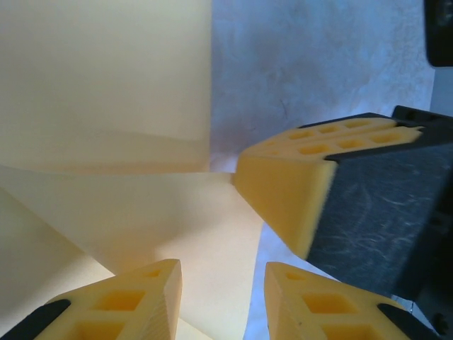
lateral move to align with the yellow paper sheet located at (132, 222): left: 3.4 centimeters
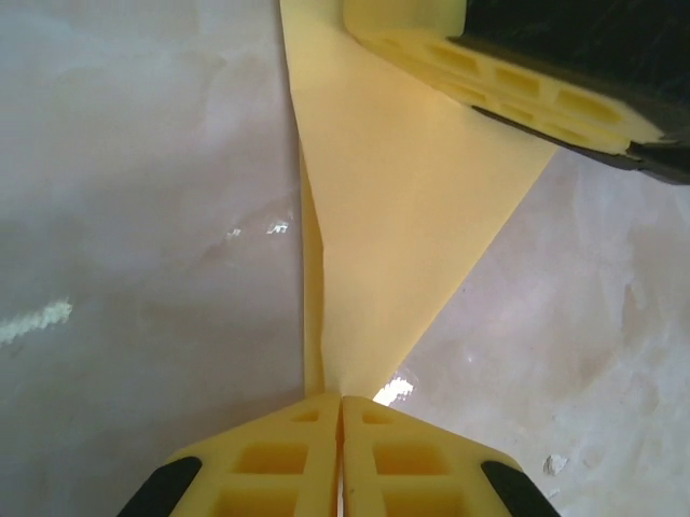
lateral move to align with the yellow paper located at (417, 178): right: 1.8 centimeters
